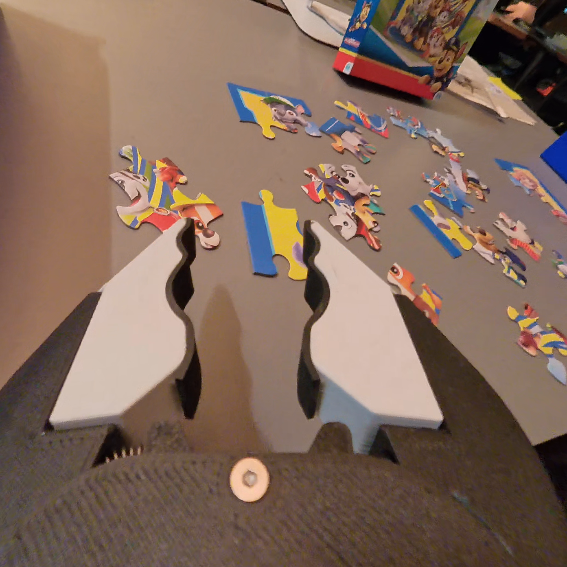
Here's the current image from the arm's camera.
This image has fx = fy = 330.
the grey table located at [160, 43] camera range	0.280 metres
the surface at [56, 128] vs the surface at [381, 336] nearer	the surface at [381, 336]
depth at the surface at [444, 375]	0.076 metres
